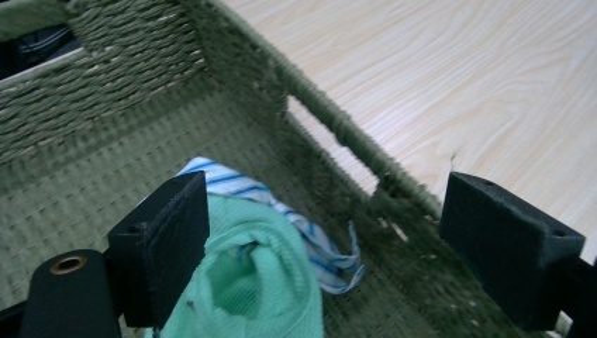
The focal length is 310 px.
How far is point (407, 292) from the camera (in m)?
0.21
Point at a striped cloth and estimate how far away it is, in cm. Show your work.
Location: (310, 233)
Endpoints: (223, 164), (361, 275)
Span in pixels = √((361 - 223)² + (275 - 164)²) = 177 px
Actual span ≈ 12.7 cm
Depth = focal length · actual span / span in pixels = 310 · 12.7 / 177 = 22.2 cm
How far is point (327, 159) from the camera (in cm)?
19.4
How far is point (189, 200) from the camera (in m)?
0.08
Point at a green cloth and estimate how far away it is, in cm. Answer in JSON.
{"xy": [272, 282], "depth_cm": 18.0}
